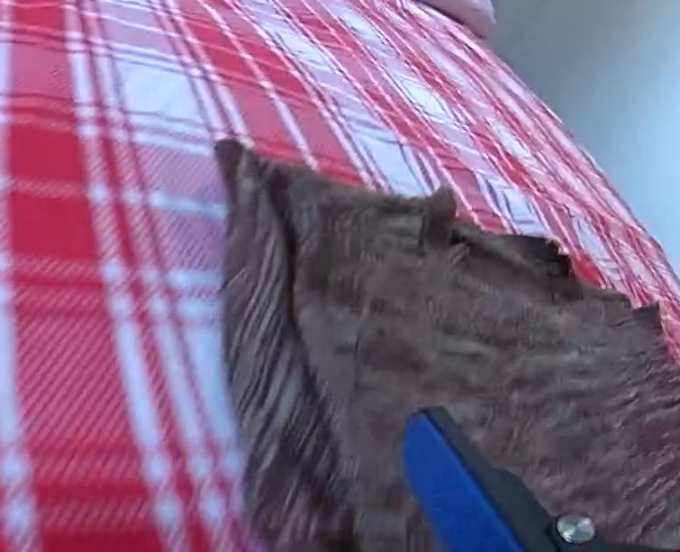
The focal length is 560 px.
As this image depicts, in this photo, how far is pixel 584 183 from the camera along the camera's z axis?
0.78 m

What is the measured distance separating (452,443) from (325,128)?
27.3 centimetres

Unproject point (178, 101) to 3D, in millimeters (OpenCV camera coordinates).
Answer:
(-81, -92, 268)

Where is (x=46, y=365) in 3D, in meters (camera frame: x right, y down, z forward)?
(-0.084, 0.027, 0.142)

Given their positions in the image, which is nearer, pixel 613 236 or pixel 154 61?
pixel 154 61

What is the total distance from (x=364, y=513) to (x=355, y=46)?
0.51 meters

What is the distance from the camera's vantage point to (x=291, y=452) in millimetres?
160

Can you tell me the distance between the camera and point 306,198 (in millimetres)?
239

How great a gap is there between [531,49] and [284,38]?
2036 millimetres

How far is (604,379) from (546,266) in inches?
3.94

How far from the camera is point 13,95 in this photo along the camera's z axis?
0.20 meters

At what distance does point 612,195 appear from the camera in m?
0.89

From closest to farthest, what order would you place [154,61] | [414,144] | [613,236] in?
[154,61], [414,144], [613,236]

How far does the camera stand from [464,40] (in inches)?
41.62

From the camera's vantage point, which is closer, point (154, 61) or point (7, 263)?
point (7, 263)

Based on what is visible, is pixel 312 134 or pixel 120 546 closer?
pixel 120 546

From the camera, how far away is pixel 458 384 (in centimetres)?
24.1

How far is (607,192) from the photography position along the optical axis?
864 mm

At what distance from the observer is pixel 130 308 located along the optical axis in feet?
0.57

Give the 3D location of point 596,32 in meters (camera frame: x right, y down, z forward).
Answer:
(1.067, -0.887, 1.841)

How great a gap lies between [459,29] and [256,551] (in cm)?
124.6

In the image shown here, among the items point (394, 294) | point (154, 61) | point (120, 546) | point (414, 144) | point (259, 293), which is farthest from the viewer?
point (414, 144)

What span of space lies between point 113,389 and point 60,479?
0.111 ft
